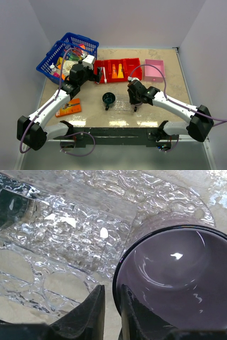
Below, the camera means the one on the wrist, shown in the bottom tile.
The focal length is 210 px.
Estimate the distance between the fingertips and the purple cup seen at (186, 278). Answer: 8 cm
